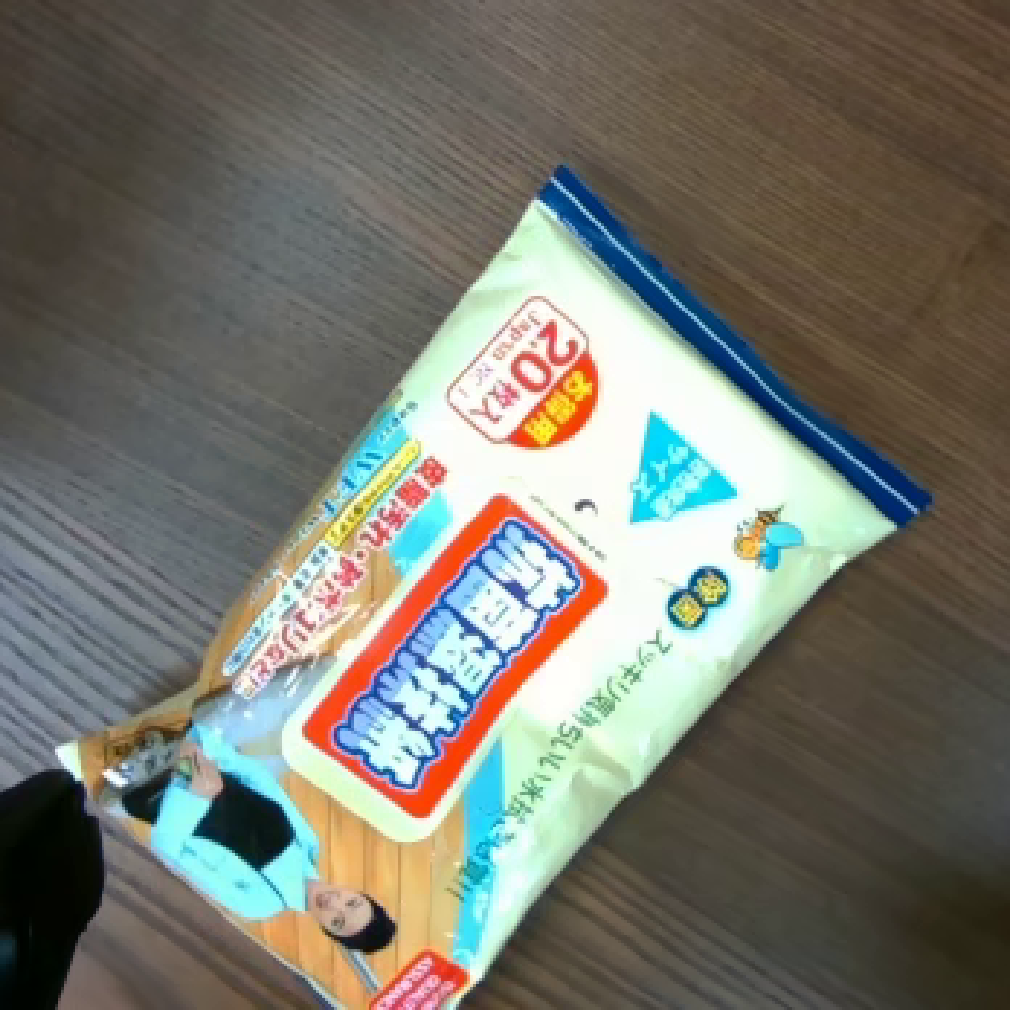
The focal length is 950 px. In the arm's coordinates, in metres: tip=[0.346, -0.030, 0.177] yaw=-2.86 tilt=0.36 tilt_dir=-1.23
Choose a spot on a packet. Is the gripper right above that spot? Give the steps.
Packet: at (590, 506)
Going straight down, the gripper lands at: (573, 556)
Gap right in the picture ≈ 0.004 m
Gap up in the picture ≈ 0.014 m
Picture right, in the arm's axes = (cos(yaw), sin(yaw)) = (cos(-2.86), sin(-2.86)) = (-0.961, -0.278)
Picture up, in the arm's axes = (-sin(yaw), cos(yaw)) = (0.278, -0.961)
Move = gap right × picture right + gap up × picture up = 0.004 × (-0.961, -0.278) + 0.014 × (0.278, -0.961) = (0.000, -0.015) m
Target = tip + move = (0.346, -0.030) + (0.000, -0.015) = (0.346, -0.045) m
Distance to move = √(0.000² + (-0.015)²) = 0.015 m
Lined up (within 0.02 m)? 0.015 < 0.02, so yes
